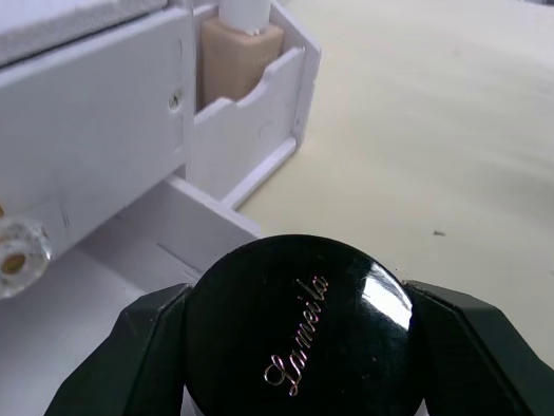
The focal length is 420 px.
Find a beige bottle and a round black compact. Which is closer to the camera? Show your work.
Beige bottle: pixel (241, 41), depth ≈ 19.9 cm
Round black compact: pixel (304, 382), depth ≈ 7.6 cm
Depths: 7.6 < 19.9
Closer: round black compact
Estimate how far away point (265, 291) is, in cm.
8.7
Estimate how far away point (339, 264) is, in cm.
9.1
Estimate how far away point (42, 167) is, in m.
0.10
